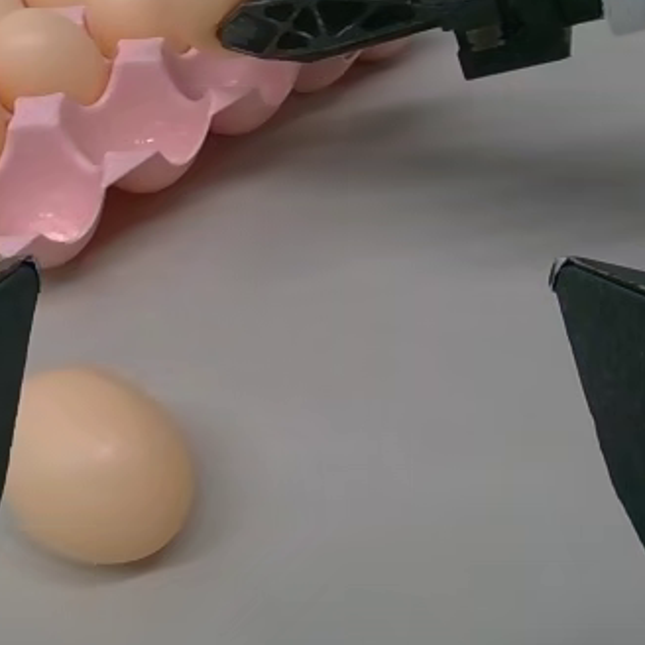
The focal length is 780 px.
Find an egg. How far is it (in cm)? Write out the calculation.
Position in the image: (101, 472)
Edge pixels: (87, 564), (118, 377)
Apparent span = sqrt((118 - 87)**2 + (564 - 377)**2) = 190 px
Physical span ~ 4.0 cm
Depth = focal length * physical span / apparent span = 780 * 4.0 / 190 = 16.4 cm
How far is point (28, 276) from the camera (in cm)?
10.0
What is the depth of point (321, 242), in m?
0.252
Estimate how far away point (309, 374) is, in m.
0.211
